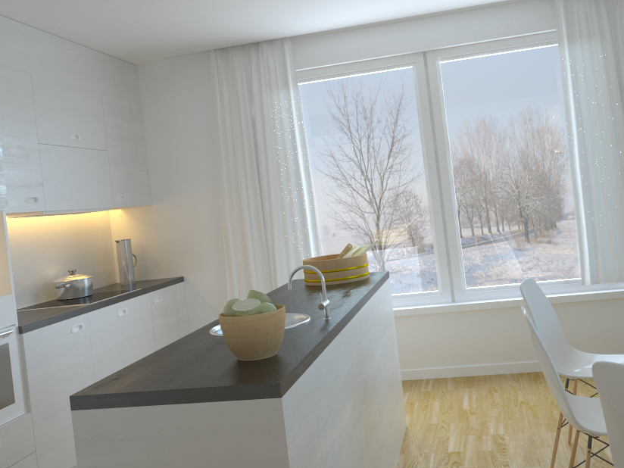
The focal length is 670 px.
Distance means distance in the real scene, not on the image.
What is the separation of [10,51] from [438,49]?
293cm

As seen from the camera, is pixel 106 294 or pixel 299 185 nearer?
pixel 106 294

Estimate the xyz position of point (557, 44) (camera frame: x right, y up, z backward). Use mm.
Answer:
(1810, 1396, -4804)

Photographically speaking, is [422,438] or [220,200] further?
[220,200]

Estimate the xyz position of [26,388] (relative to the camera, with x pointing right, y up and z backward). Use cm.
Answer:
(-147, -80, -357)

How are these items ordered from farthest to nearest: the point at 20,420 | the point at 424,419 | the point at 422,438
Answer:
the point at 424,419
the point at 422,438
the point at 20,420

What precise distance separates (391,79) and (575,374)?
2765 millimetres

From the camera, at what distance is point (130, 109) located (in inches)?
209

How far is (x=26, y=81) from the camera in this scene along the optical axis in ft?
13.4

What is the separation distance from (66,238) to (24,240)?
0.47 meters

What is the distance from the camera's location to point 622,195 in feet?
15.0

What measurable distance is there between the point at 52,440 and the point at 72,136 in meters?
1.94

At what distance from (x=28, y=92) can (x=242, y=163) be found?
1.68 m

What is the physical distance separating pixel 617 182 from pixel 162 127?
11.5 feet

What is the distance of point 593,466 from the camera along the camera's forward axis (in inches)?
127

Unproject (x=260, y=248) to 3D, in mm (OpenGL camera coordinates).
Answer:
(-396, -107, -5250)

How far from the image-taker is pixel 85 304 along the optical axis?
13.9 feet

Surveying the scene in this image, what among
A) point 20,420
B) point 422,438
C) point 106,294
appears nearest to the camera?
point 20,420

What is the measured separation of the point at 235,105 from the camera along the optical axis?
5241 millimetres

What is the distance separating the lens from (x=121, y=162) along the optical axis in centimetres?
510

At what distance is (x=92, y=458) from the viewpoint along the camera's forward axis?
1881 mm

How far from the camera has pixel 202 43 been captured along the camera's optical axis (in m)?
5.00
